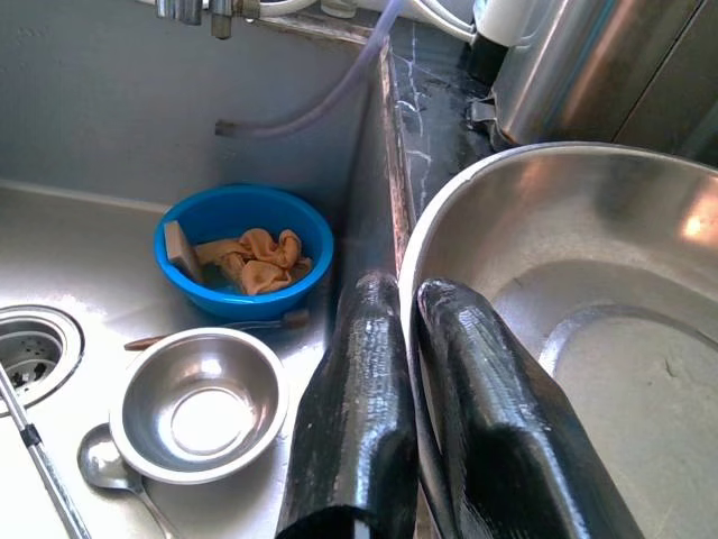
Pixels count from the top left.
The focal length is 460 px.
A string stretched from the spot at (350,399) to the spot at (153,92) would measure 43.8 centimeters.
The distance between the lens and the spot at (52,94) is 41.8 centimeters.
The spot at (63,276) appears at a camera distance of 42.3 centimeters.
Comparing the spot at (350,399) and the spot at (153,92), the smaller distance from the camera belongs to the spot at (350,399).
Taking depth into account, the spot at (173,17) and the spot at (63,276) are 30.4 centimeters apart.
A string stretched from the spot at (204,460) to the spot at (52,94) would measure 36.2 centimeters.
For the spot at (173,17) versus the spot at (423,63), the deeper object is the spot at (423,63).
